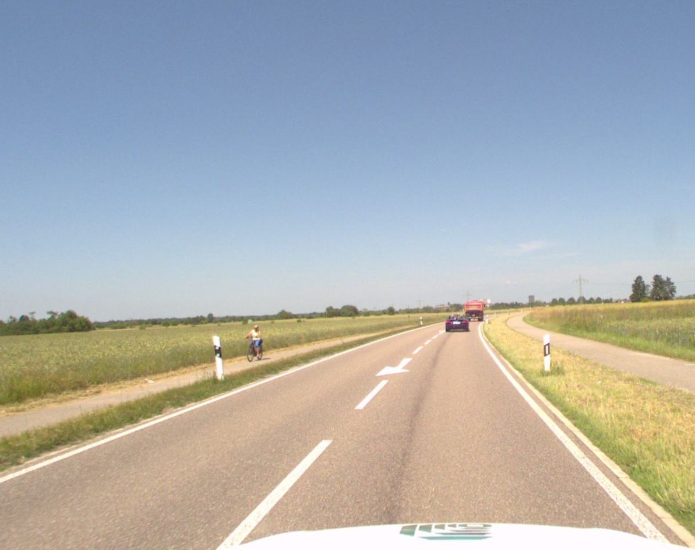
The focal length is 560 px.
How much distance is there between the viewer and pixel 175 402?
10365 mm

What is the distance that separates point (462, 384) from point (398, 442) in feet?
17.0

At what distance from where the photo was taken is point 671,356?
55.9ft

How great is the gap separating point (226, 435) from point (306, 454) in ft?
5.29

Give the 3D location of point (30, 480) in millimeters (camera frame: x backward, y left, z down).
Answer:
(-5690, 2876, 1894)

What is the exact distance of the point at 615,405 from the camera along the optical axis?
765 cm

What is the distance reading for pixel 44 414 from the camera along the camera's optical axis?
1386 cm

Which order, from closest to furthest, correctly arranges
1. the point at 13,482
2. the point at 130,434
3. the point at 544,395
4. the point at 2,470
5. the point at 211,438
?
the point at 13,482 → the point at 2,470 → the point at 211,438 → the point at 130,434 → the point at 544,395

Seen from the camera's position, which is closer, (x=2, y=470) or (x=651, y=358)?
(x=2, y=470)

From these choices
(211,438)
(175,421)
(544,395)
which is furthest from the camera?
(544,395)

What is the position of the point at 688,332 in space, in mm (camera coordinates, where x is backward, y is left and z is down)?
(-19100, -12651, 2044)

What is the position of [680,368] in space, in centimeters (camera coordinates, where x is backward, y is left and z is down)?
(-1375, -890, 243)

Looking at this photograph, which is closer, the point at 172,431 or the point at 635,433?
the point at 635,433

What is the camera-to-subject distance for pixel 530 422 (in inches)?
286

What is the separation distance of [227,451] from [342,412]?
2541 millimetres

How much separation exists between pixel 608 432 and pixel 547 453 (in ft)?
3.48

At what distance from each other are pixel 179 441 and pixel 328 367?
913cm

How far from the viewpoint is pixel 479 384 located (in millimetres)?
11449

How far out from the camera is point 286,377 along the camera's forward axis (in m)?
13.8

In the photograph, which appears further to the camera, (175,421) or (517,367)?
(517,367)

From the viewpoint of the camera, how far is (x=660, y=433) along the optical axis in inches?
228

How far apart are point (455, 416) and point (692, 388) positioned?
226 inches

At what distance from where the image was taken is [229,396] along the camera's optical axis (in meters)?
11.0
